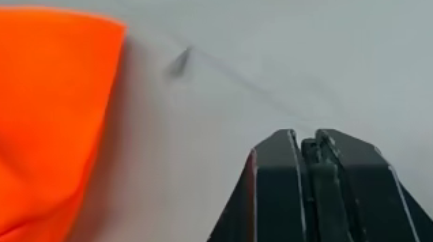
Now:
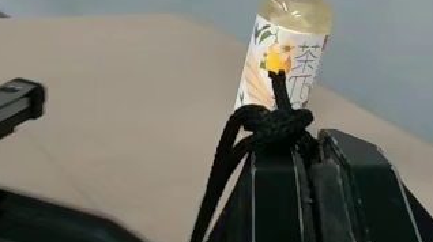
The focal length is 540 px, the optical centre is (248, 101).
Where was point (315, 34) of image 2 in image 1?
out of view
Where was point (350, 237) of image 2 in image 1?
on the gripper
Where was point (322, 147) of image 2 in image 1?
on the gripper
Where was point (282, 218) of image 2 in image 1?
on the gripper
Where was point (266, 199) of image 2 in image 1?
on the gripper
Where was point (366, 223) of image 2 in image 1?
on the gripper
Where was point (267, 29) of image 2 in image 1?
out of view
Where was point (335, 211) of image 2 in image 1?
on the gripper
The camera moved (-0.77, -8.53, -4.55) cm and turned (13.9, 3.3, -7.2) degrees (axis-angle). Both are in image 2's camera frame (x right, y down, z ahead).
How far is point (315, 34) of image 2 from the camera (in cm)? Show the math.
Same point in image 1: out of view, so can't triangulate
Depth ≈ 47.1 cm
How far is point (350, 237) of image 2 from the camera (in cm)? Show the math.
Same point in image 1: it moves with the camera, so can't triangulate
Depth ≈ 6.7 cm
